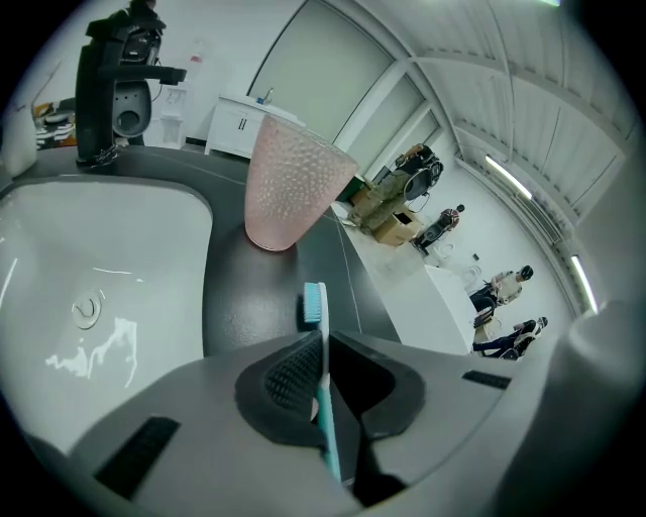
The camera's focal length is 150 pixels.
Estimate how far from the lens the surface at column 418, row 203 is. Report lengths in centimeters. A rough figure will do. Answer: Estimated at 393 centimeters.
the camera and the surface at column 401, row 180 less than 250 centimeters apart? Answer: Yes.
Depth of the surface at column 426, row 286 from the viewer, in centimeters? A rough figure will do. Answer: The camera is 105 centimeters from the surface at column 426, row 286.
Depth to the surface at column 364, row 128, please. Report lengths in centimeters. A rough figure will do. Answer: About 214 centimeters from the camera.
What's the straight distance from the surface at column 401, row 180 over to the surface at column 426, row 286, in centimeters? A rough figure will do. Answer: Close to 115 centimeters.
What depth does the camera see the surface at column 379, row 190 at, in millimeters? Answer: Depth: 1616 millimeters.
